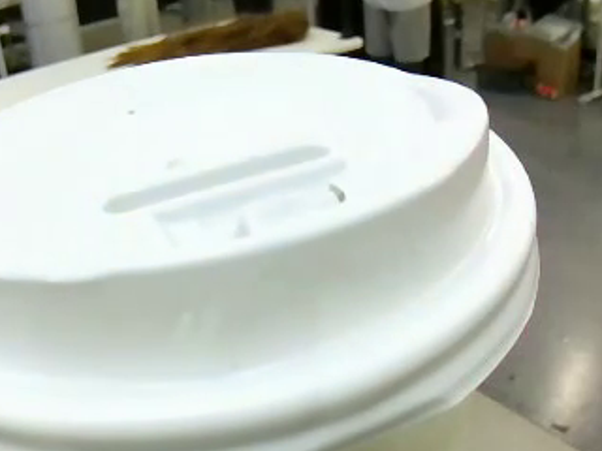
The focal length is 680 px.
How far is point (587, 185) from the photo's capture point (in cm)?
308.1

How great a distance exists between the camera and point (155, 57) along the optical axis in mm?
1902

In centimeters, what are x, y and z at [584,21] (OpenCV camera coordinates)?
(196.9, -141.8, 432.3)

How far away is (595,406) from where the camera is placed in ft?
5.98

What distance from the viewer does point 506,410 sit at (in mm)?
1820

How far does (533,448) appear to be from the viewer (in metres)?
1.69

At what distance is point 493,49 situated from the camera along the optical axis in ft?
14.68

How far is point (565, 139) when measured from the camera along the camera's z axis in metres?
3.58

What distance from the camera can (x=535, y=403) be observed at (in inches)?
72.96

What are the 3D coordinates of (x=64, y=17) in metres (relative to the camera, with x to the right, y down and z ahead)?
(-1.596, -1.485, 4.445)

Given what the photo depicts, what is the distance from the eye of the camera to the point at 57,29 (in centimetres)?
444.4
